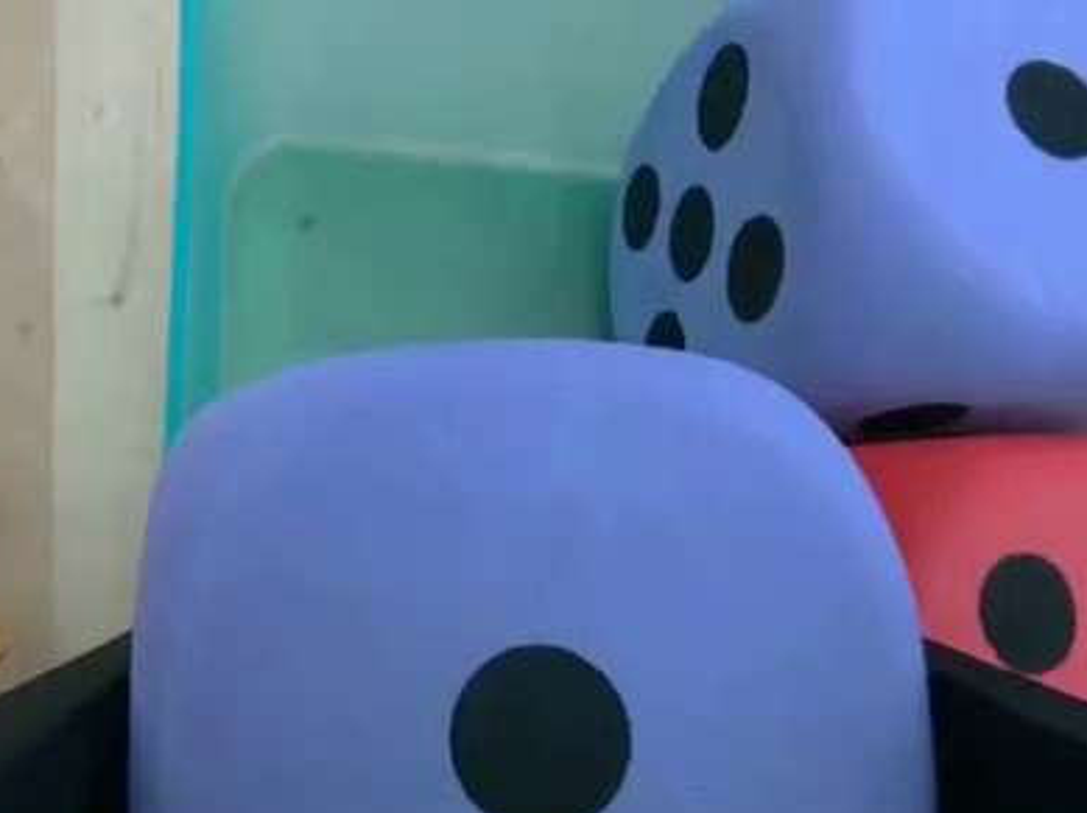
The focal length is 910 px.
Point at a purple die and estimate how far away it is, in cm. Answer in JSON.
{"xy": [543, 697], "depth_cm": 7.9}
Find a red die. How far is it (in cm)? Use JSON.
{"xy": [1074, 616], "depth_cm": 12.4}
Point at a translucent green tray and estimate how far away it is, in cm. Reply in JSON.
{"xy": [359, 252], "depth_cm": 19.5}
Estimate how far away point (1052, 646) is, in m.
0.123
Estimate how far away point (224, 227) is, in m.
0.188
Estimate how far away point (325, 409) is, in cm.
8.3
